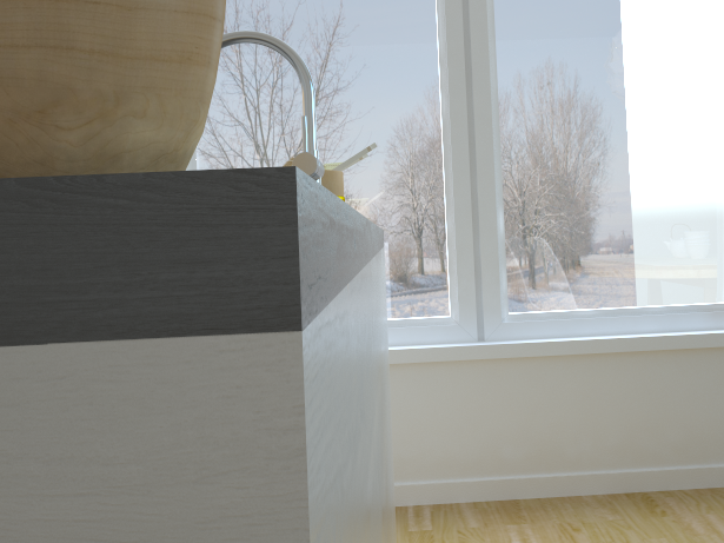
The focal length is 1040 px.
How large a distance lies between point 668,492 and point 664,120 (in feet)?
4.35

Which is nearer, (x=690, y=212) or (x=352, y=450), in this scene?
(x=352, y=450)

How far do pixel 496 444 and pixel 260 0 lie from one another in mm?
1797

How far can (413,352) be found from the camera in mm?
3639

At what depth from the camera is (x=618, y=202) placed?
3741 mm

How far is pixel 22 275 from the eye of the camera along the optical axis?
0.84 feet

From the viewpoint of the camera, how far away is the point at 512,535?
3264mm

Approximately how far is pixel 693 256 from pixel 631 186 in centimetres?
34

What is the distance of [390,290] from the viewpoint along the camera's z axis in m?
3.78

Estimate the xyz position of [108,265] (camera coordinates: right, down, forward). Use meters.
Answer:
(-0.06, 0.00, 0.26)

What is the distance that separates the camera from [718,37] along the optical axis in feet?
12.2

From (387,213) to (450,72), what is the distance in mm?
559

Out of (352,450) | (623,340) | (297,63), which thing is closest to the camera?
(352,450)

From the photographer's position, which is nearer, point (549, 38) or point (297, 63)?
point (297, 63)

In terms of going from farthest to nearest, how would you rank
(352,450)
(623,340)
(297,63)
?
1. (623,340)
2. (297,63)
3. (352,450)

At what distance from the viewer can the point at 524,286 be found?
3763mm

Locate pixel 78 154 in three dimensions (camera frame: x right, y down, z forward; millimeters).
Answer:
(-137, -57, 515)

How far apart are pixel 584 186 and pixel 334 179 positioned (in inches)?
65.5

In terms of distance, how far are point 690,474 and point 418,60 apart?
176cm

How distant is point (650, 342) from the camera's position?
3.61m

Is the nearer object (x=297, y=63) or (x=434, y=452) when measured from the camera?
(x=297, y=63)

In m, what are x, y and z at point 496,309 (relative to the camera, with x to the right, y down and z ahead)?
(0.48, 0.13, 3.73)

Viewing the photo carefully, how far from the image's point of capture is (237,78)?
3769mm
